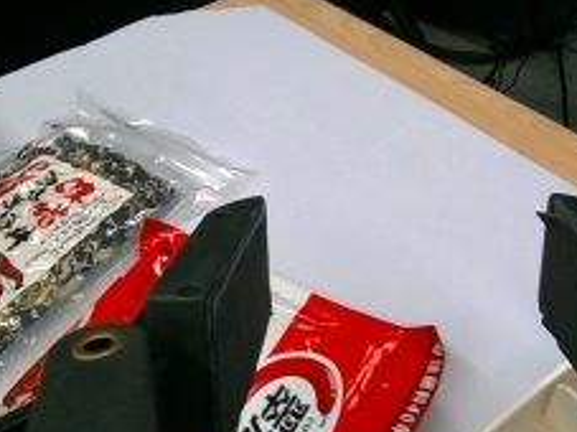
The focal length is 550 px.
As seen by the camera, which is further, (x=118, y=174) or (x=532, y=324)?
(x=118, y=174)

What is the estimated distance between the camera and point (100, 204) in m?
0.414

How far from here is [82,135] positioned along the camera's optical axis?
0.479 meters

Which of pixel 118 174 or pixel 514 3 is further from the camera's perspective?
pixel 514 3

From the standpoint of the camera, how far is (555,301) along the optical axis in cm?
9.1

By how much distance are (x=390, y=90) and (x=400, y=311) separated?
0.761ft

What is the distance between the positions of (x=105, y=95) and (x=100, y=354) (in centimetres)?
50.1

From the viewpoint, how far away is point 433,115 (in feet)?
1.504

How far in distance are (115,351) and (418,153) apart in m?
0.388

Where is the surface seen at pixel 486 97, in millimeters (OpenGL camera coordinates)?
(185, 110, -493)

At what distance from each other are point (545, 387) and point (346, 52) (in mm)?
416

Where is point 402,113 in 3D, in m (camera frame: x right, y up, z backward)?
(0.099, 0.089, -0.467)

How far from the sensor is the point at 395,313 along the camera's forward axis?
335 mm

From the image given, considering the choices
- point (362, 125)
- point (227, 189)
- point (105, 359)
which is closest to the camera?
point (105, 359)

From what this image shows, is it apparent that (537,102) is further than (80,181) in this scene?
Yes

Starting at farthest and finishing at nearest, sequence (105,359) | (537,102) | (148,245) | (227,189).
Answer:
(537,102) > (227,189) > (148,245) > (105,359)

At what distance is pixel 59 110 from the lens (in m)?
0.521

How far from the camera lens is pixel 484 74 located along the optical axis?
1.613 metres

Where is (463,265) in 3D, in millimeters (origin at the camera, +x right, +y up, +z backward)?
(115, -32, -352)

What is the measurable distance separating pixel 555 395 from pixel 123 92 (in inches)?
17.47

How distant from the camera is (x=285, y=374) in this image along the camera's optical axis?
316mm

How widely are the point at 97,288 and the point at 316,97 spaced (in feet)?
0.800

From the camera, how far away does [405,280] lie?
0.350 m
